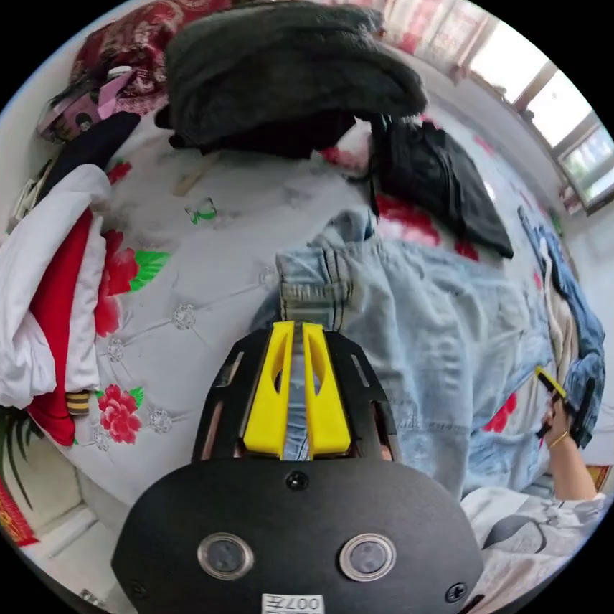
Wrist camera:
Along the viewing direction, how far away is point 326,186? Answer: About 27.0 cm
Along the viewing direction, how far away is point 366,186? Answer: About 28.4 cm
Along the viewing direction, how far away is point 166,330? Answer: About 18.5 cm
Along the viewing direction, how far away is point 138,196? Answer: About 21.9 cm
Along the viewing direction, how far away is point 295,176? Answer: About 26.6 cm
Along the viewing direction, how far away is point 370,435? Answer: About 5.9 cm
